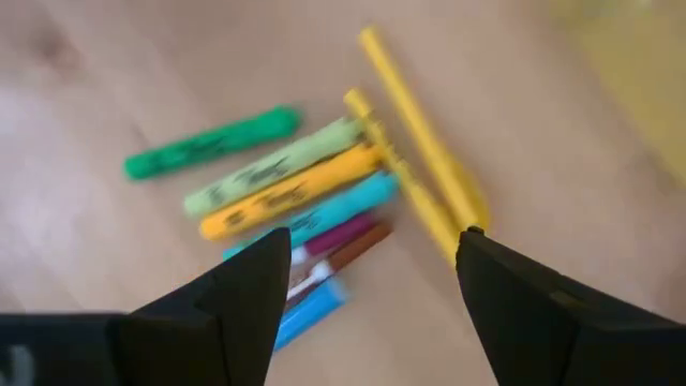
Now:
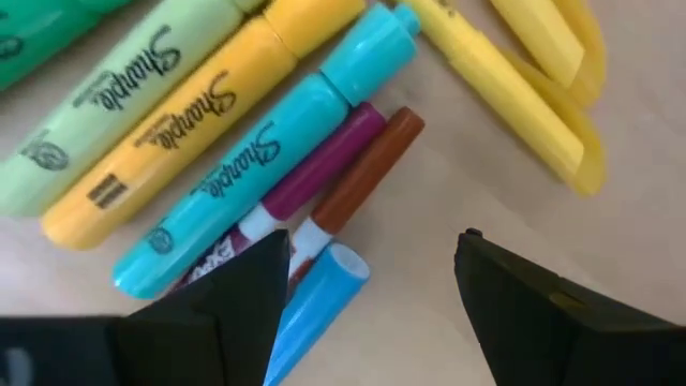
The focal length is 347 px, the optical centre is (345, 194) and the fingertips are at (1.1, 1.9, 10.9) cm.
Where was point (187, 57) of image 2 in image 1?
[291, 169]
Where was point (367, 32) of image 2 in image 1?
[372, 181]
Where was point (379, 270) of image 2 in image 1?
[355, 300]
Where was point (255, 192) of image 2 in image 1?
[302, 238]
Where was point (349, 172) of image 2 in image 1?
[350, 243]
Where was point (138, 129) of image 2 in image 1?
[260, 193]
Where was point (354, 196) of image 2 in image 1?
[349, 255]
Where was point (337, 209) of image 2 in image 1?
[339, 258]
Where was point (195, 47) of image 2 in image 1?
[297, 166]
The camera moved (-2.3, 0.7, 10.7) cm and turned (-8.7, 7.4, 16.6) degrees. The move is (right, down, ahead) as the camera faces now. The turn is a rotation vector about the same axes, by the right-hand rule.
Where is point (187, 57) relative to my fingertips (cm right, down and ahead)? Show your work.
In image 1: (291, 169)
Lens distortion: small
Corrected for the turn = (291, 169) rotated by (8.7, -7.4, -16.6) degrees = (230, 138)
Parallax in y = 138 - 57 = 81 px
Pixels from centre = 138 - 194 = -56 px
Depth = (focal length * move down - pixels from centre * move ahead) / parallax = (347 * 0.7 - (-56) * 10.7) / 81 = (242.9 - (-599.2)) / 81 = 842.1 / 81 = 10.4 cm
Right of the camera = (x - centre x) * depth / focal length = (187 - 345) * 10.4 / 347 = -4.7 cm
Down from the camera = (y - centre y) * depth / focal length = (57 - 194) * 10.4 / 347 = -4.1 cm
From the fingertips = (right, down, depth) - fingertips = (-4.7, -4.1, 10.4) - (1.1, 1.9, 10.9) = (-5.8, -6.0, -0.5) cm
Would closing now pinch that exact spot? no
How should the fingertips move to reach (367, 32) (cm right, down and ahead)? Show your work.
In image 1: (372, 181)
Lens distortion: small
Corrected for the turn = (372, 181) rotated by (8.7, -7.4, -16.6) degrees = (315, 127)
Parallax in y = 127 - 32 = 95 px
Pixels from centre = 127 - 194 = -67 px
Depth = (focal length * move down - pixels from centre * move ahead) / parallax = (347 * 0.7 - (-67) * 10.7) / 95 = (242.9 - (-716.9)) / 95 = 959.8 / 95 = 10.1 cm
Right of the camera = (x - centre x) * depth / focal length = (367 - 345) * 10.1 / 347 = 0.6 cm
Down from the camera = (y - centre y) * depth / focal length = (32 - 194) * 10.1 / 347 = -4.7 cm
From the fingertips = (right, down, depth) - fingertips = (0.6, -4.7, 10.1) - (1.1, 1.9, 10.9) = (-0.5, -6.6, -0.8) cm
Would closing now pinch that exact spot? no
